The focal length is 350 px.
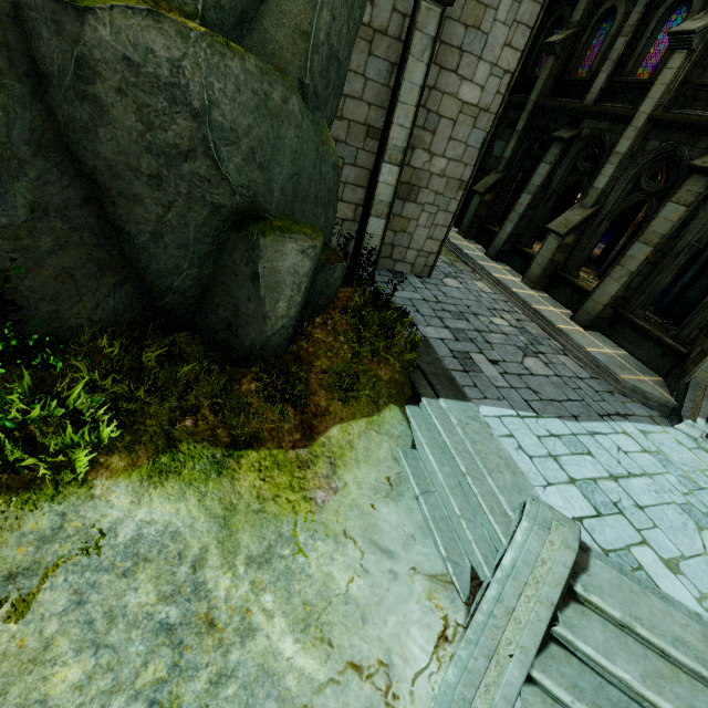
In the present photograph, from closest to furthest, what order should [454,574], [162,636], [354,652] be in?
[162,636] < [354,652] < [454,574]

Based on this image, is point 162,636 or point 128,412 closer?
point 162,636

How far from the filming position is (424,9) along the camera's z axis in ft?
22.6

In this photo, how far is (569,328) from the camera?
1039cm

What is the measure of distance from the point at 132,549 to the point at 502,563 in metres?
4.01

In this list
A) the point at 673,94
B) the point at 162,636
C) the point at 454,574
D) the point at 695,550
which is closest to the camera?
the point at 162,636

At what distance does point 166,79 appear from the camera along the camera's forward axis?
12.3 feet

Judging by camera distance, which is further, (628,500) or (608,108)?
(608,108)

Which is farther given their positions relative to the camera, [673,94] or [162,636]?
[673,94]

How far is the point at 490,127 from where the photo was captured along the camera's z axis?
9.15 meters

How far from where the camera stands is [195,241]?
4.96 meters

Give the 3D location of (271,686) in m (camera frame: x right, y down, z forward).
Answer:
(-0.77, 3.09, 3.29)

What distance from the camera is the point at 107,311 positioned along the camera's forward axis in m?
4.85

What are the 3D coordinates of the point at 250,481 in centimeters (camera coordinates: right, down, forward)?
(-134, 166, 459)

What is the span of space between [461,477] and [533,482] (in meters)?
1.11

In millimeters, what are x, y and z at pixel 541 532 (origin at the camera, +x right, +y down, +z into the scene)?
(2181, 2078, 4117)

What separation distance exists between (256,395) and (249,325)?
1086 millimetres

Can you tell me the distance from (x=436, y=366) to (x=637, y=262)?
23.2 feet

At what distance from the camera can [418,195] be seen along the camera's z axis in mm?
9867

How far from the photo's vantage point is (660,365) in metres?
9.35

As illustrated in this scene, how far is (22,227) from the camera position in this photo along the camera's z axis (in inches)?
155

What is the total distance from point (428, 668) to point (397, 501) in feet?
6.01

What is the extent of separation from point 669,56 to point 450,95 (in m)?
6.54
